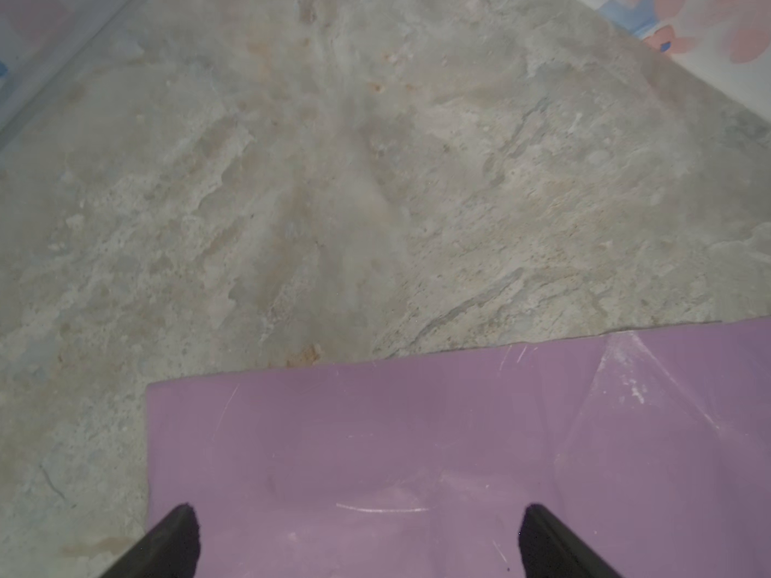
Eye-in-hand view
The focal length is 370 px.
- lateral gap from the fingertips to the lilac paper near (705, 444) (cm): right: 22.6
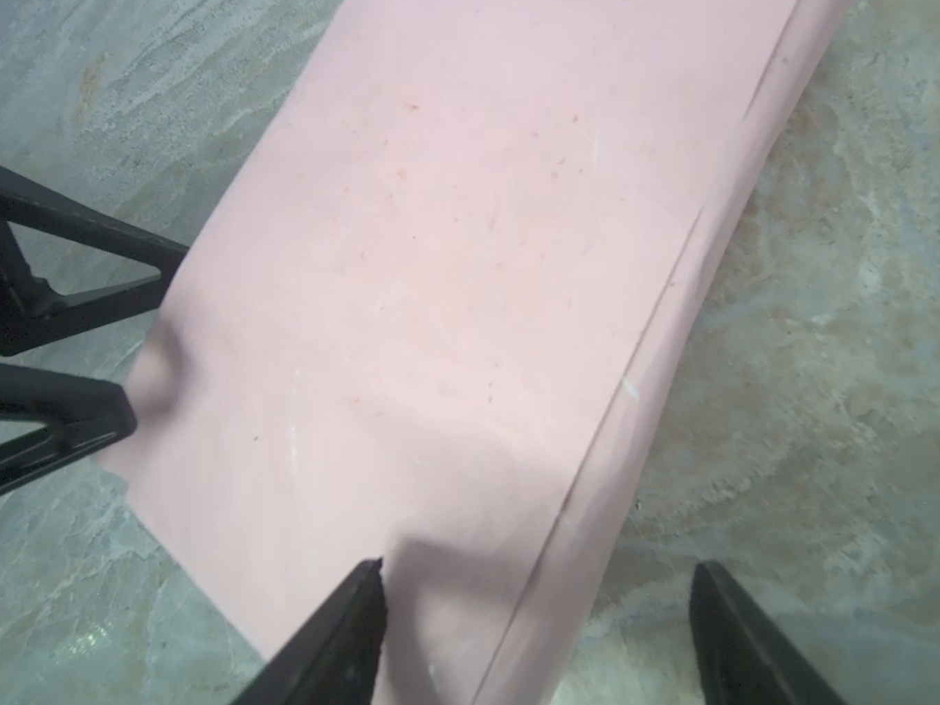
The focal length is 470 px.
- lateral gap from the fingertips to the pink sheet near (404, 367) (cm): left: 3.1
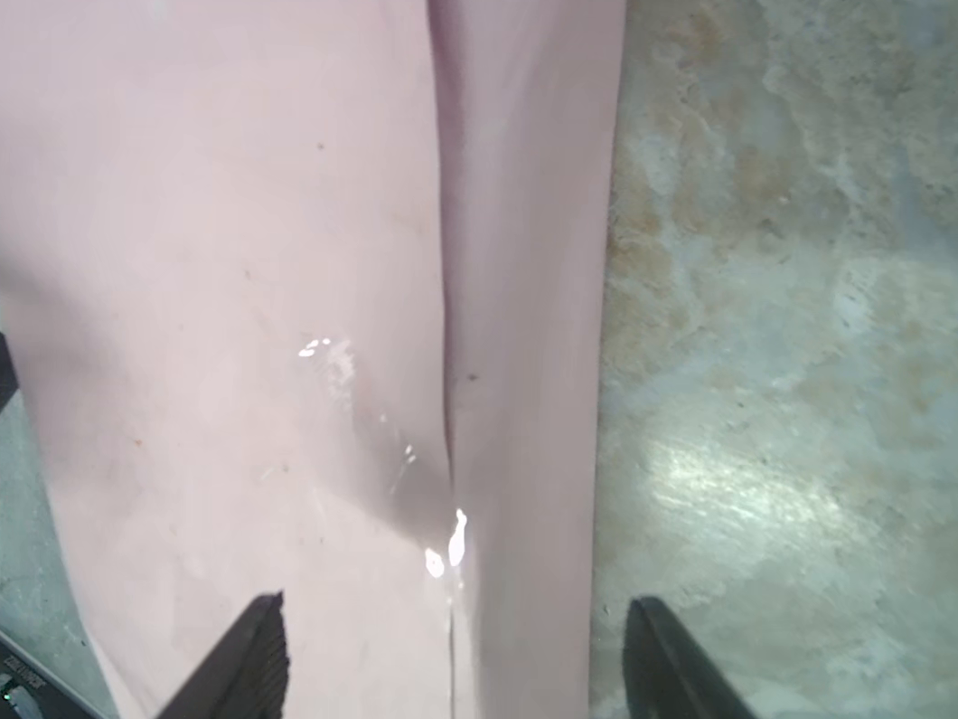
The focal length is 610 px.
- lateral gap from the fingertips to the pink sheet near (154, 112) (cm): left: 5.1
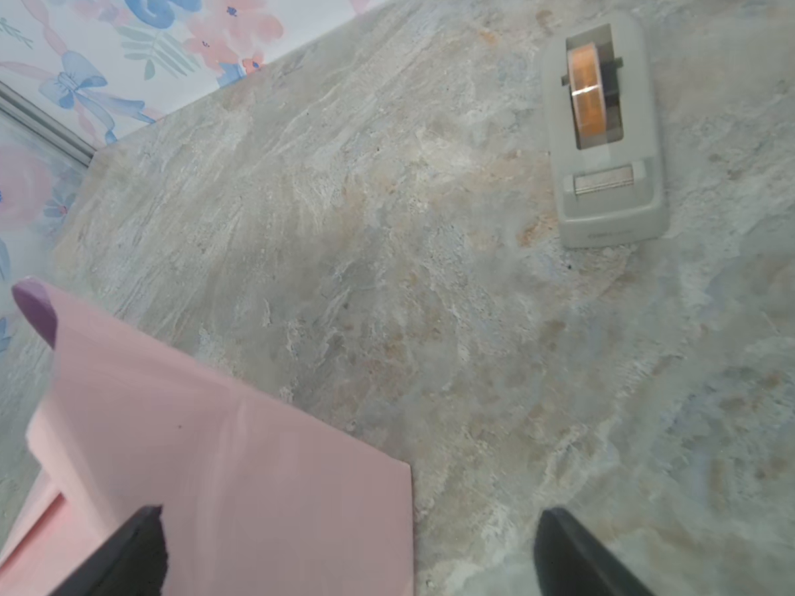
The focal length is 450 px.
- lateral gap from the fingertips to the beige moulded-plastic tape dispenser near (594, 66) (cm): right: 13.0
